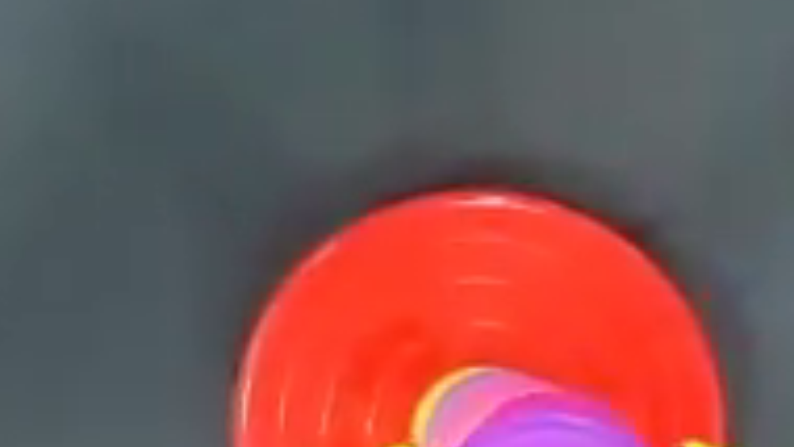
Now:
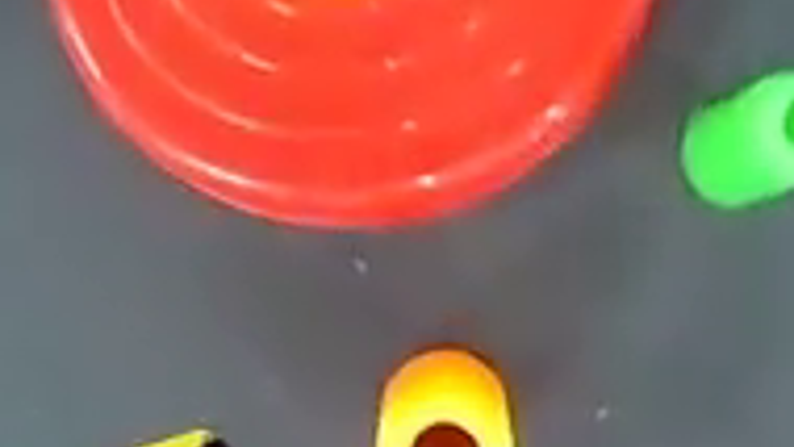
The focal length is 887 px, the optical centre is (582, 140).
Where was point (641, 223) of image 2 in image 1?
out of view
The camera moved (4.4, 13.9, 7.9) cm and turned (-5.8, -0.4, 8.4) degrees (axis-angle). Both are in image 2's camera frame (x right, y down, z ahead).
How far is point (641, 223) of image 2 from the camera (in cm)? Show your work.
In image 1: out of view, so can't triangulate
Depth ≈ 23.0 cm
